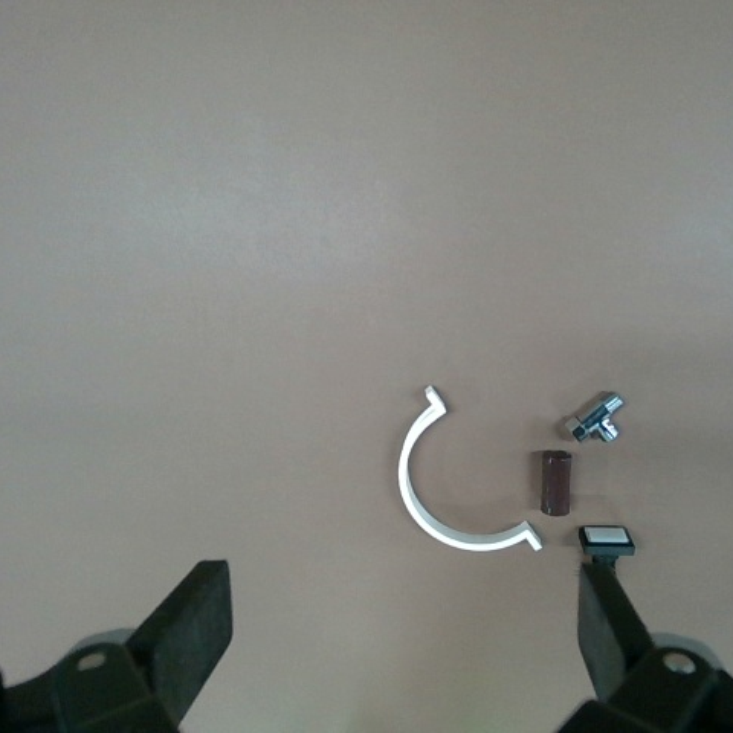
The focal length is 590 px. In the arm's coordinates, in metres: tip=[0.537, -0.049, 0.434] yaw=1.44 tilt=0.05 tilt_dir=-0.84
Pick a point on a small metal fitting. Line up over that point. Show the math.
Small metal fitting: pixel (591, 423)
Spot straight below the gripper: (445, 379)
Offset right in the picture ≈ 0.144 m
Offset up in the picture ≈ -0.044 m
Picture right, in the arm's axes = (cos(yaw), sin(yaw)) = (cos(1.44), sin(1.44)) = (0.130, 0.991)
Picture up, in the arm's axes = (-sin(yaw), cos(yaw)) = (-0.991, 0.130)
Move = offset right × picture right + offset up × picture up = 0.144 × (0.130, 0.991) + (-0.044) × (-0.991, 0.130) = (0.062, 0.137) m
New position = tip + move = (0.537, -0.049) + (0.062, 0.137) = (0.599, 0.088) m
Length of the move = √(0.062² + 0.137²) = 0.150 m
Lined up before the move (within 0.02 m)? 0.150 ≥ 0.02, so no
